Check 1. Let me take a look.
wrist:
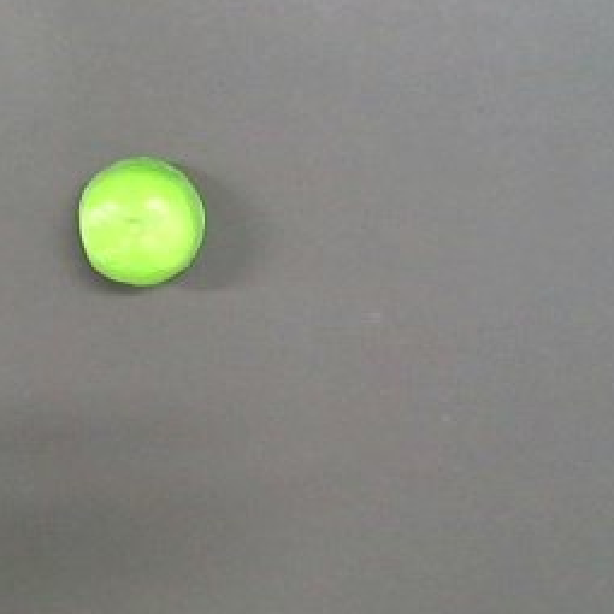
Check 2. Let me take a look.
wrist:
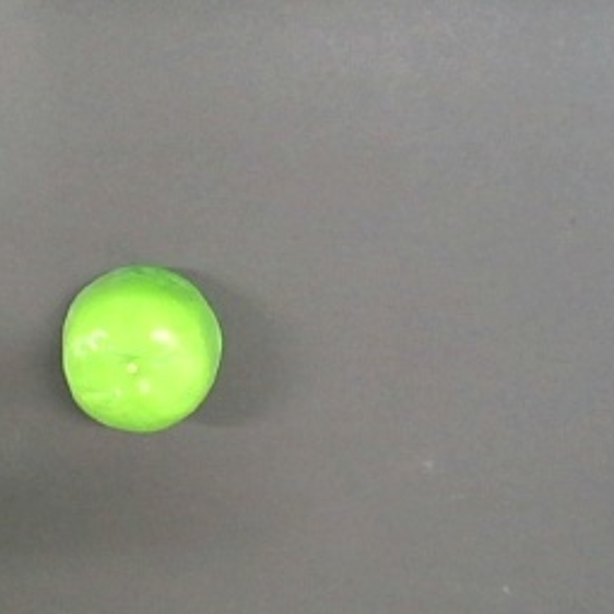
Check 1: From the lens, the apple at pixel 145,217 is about 538 mm away.
